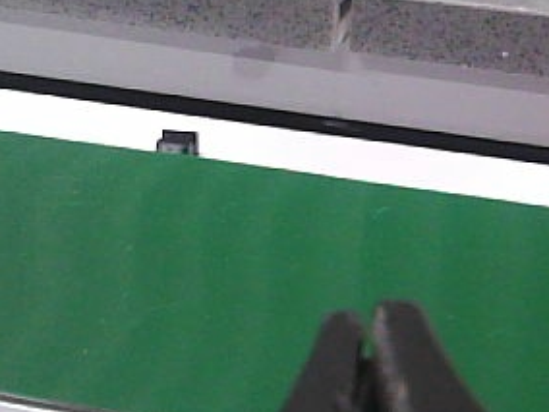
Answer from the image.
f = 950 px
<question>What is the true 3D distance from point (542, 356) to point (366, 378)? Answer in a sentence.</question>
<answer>In the real scene, point (542, 356) and point (366, 378) are separated by 22cm, point to point.</answer>
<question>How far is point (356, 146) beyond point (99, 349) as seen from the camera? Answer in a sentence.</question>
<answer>The distance from the camera to point (356, 146) exceeds that to point (99, 349) by 27cm.</answer>
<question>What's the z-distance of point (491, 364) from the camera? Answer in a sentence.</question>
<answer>The camera is separated from point (491, 364) by 29cm.</answer>
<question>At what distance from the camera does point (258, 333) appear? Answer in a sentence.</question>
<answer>By my estimate, point (258, 333) is 31cm from the camera.</answer>
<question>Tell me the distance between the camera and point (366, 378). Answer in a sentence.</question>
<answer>Along the camera's viewing axis, point (366, 378) is 10cm out.</answer>
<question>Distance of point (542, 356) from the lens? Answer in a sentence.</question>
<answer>Seen from the camera, point (542, 356) lies at a depth of 30cm.</answer>
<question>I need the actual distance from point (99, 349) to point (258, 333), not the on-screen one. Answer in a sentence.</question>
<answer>Measured in 3D, the distance from point (99, 349) to point (258, 333) is 5cm.</answer>
